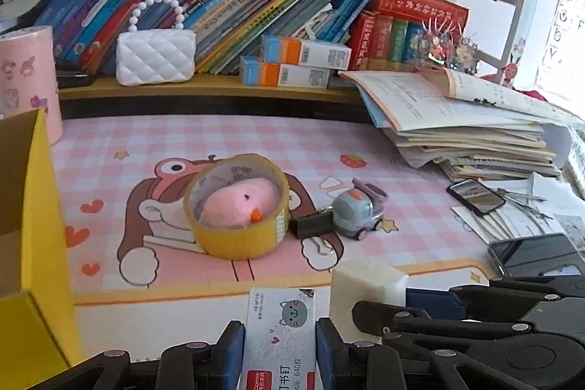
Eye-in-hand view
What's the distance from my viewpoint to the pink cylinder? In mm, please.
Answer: 341 mm
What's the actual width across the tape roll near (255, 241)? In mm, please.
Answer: 85 mm
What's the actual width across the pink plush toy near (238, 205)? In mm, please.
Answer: 36 mm
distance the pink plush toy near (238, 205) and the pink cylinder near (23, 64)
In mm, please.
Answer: 341 mm
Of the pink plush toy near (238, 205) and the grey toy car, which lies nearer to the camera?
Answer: the pink plush toy
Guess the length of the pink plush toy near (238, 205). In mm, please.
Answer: 71 mm
